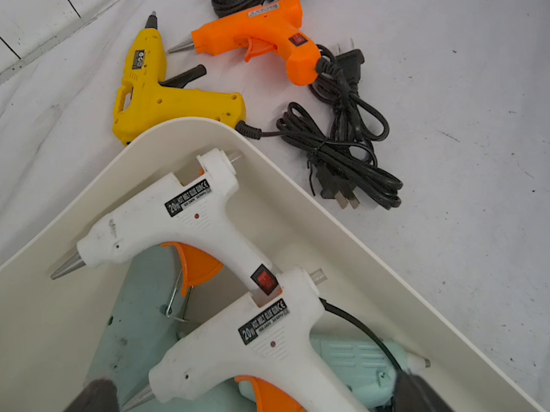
Determine if the end effector, advanced 100 millimetres along its pointing direction, would still be short of the yellow gun at [153, 99]. True or false? -> True
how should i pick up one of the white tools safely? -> grab it by the handle and keep clear of the metal nozzle, since it could be hot.
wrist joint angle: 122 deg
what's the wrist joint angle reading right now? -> 122 degrees
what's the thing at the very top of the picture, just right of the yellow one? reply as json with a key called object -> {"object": "orange glue gun"}
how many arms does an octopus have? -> eight arms
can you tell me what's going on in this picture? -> several glue guns are lying around, some inside a cream-coloured bin and others with their black cords on a pale surface beside it.
With a tolerance of 30 millimetres, is the gripper pointed at the yellow gun at [153, 99]? True or false? -> False
